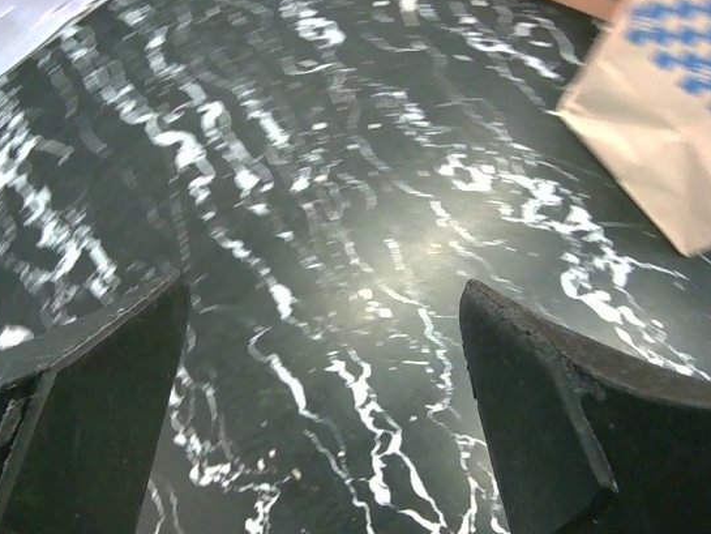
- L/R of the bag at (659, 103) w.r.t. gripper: right
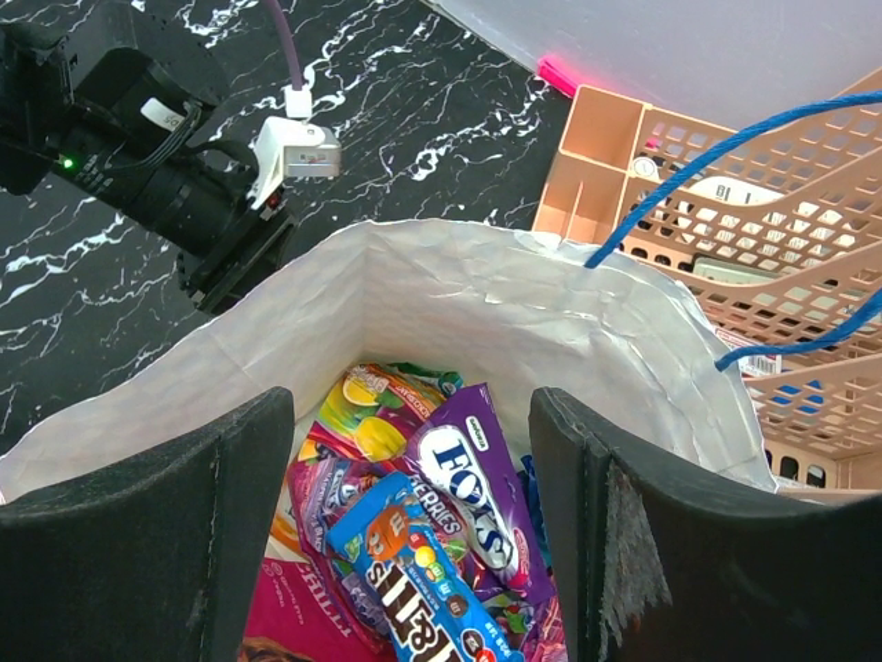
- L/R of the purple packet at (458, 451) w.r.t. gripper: right
